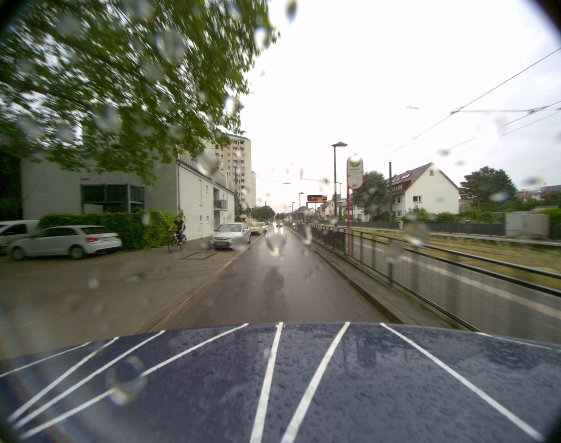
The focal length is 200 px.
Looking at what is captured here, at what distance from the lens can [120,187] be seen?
38.8ft

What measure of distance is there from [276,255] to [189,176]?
34.9 feet

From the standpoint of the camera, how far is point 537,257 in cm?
795

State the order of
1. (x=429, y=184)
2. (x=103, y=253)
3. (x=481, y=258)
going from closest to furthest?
(x=481, y=258) → (x=103, y=253) → (x=429, y=184)

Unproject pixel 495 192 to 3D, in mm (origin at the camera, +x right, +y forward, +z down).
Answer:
(69885, 64401, -10141)

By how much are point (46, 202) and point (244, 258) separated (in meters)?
15.2

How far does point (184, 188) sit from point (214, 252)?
6815mm

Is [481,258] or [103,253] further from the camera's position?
[103,253]

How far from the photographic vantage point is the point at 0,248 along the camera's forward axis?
31.3 ft

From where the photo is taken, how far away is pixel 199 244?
13663 mm

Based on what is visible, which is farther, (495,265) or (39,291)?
(495,265)

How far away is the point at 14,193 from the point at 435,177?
5535cm

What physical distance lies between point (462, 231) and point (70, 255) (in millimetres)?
22612

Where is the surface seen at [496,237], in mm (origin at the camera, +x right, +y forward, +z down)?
(13184, 12086, 824)

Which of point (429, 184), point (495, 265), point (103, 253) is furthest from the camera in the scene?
point (429, 184)

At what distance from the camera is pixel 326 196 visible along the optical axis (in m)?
16.3

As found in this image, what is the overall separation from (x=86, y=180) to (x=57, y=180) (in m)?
1.98

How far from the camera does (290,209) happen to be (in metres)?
44.5

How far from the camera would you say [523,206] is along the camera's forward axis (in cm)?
4299

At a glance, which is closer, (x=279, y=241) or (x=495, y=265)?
(x=495, y=265)

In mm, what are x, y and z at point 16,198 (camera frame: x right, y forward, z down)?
(-21306, 15845, -1998)

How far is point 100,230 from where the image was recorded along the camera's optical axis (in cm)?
901

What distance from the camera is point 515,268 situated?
248 inches
